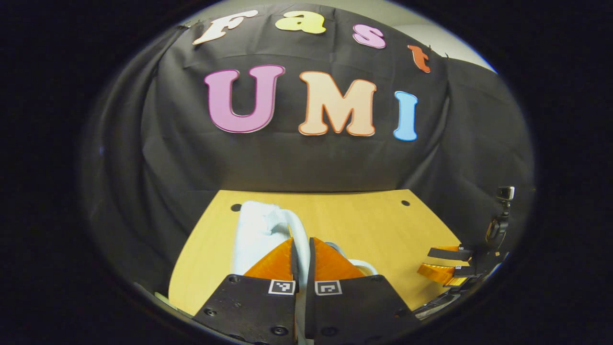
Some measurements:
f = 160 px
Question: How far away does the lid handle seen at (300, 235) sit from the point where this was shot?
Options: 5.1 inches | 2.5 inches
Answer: 5.1 inches

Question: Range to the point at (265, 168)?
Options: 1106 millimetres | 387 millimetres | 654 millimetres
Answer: 654 millimetres

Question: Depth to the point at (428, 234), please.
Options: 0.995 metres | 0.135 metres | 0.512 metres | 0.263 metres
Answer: 0.512 metres

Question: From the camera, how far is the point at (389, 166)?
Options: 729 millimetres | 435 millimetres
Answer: 729 millimetres

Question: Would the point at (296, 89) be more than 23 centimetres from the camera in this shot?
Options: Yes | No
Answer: Yes

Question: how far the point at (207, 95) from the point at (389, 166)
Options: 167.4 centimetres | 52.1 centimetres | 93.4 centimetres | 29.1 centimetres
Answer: 93.4 centimetres

